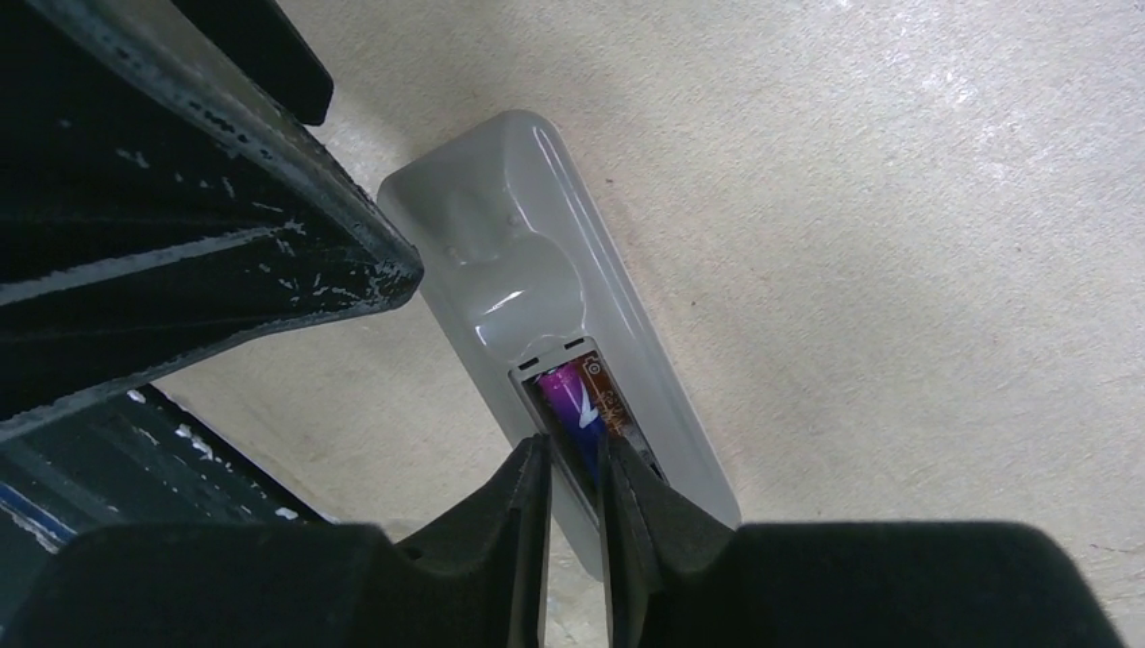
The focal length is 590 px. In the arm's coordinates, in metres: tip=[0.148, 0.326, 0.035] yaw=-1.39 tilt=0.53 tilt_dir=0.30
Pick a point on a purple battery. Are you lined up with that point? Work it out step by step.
Purple battery: pixel (562, 385)
Spot straight below the gripper: (577, 429)
Error right in the image ≈ -0.004 m
Error up in the image ≈ 0.012 m
Image right, in the arm's axes = (cos(yaw), sin(yaw)) = (cos(-1.39), sin(-1.39)) = (0.180, -0.984)
Image up, in the arm's axes = (-sin(yaw), cos(yaw)) = (0.984, 0.180)
Move = error right × image right + error up × image up = -0.004 × (0.180, -0.984) + 0.012 × (0.984, 0.180) = (0.011, 0.006) m
Goal = tip + move = (0.148, 0.326) + (0.011, 0.006) = (0.159, 0.332) m
Distance to move = √(0.011² + 0.006²) = 0.013 m
Lined up (within 0.02 m)? 0.013 < 0.02, so yes
